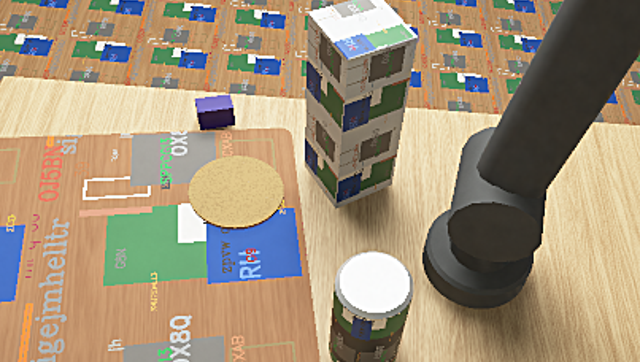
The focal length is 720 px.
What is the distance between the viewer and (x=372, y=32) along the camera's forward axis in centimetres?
65.8

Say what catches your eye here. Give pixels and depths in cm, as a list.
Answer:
- block (215, 111): 84.7 cm
- coaster (235, 192): 80.0 cm
- can (369, 313): 57.9 cm

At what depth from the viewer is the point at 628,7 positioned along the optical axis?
1.472 feet

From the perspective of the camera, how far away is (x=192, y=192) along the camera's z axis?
798mm

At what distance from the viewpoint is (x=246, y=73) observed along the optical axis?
184.8 centimetres

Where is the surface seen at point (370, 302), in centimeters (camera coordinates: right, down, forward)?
(4.2, 9.9, 58.4)

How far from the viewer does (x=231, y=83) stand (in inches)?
71.79

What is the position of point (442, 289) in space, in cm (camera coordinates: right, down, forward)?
(12.4, 11.0, 72.0)

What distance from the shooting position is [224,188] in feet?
2.638

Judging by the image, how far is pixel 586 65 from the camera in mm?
491

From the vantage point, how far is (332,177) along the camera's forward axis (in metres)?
0.769
